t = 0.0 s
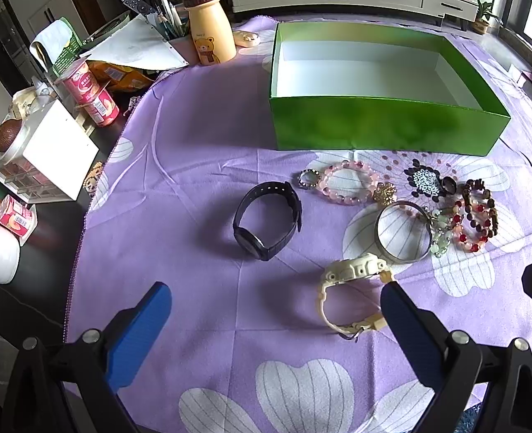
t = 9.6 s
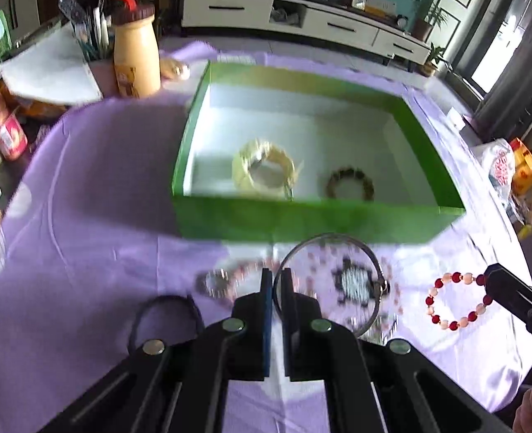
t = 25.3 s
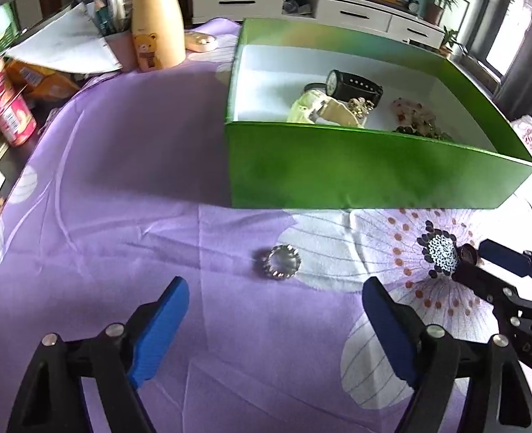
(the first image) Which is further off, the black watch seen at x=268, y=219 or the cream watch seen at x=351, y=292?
It's the black watch.
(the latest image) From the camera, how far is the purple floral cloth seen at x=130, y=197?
Around 171 millimeters.
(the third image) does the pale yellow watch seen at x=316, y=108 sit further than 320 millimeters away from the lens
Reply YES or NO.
NO
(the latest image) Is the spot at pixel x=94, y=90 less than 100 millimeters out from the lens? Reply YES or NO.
NO
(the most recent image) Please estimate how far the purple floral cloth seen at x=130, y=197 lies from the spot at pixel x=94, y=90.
Somewhere around 217 millimeters.
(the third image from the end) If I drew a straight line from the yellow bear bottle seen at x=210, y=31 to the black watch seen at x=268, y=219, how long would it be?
Around 335 millimeters.
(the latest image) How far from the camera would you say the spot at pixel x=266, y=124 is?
It's roughly 112 millimeters from the lens.
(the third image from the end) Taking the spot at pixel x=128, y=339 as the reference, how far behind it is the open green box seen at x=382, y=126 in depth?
150 millimeters farther.
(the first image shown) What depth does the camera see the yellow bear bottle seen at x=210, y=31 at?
About 331 millimeters.
